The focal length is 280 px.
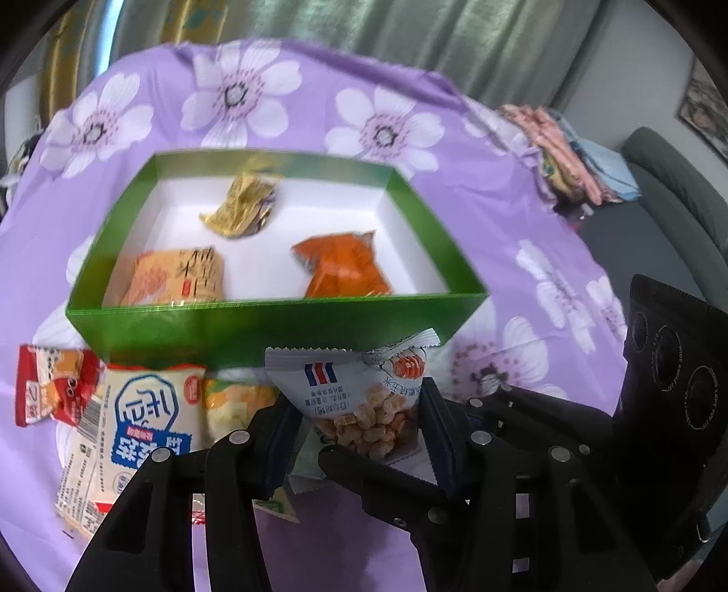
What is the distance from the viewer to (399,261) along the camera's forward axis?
29.0 cm

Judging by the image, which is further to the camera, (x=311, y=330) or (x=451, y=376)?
(x=451, y=376)

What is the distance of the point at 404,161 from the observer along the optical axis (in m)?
0.479

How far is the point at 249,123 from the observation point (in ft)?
1.264

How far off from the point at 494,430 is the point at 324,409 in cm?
7.8

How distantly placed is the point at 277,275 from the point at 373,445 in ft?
0.567

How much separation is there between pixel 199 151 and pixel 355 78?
0.367 metres

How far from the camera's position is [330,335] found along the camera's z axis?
166mm

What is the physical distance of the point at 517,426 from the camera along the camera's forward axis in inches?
4.18

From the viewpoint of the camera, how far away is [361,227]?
31.0cm

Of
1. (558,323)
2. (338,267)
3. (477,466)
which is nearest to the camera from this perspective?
(477,466)

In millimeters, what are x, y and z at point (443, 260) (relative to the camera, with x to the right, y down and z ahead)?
(69, -43, 228)

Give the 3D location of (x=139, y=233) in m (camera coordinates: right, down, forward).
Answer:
(-0.195, -0.069, 0.182)

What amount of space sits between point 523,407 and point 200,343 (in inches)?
6.86

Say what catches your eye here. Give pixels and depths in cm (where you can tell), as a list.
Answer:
- red packet (50, 383)
- table (523, 219): 56.0 cm
- small white snack packet (364, 401): 10.0 cm
- tan packet (177, 273): 16.4 cm
- open green box (273, 319): 13.7 cm
- crumpled gold packet (241, 205): 22.0 cm

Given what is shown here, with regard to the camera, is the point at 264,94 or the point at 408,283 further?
the point at 264,94

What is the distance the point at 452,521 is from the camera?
62 millimetres

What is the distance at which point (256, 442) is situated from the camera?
7.5cm
